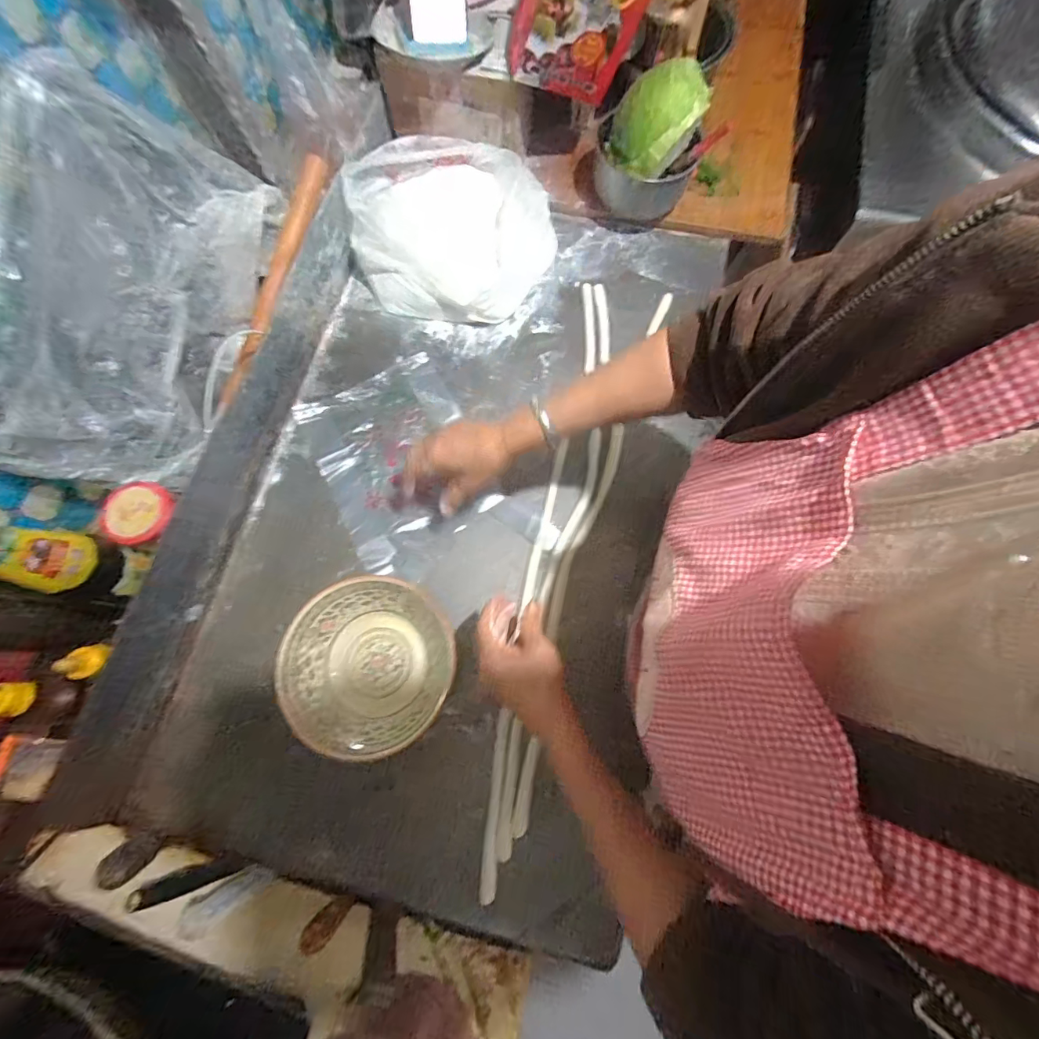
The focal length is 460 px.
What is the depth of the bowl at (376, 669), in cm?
55.9
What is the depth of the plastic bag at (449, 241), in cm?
70.9
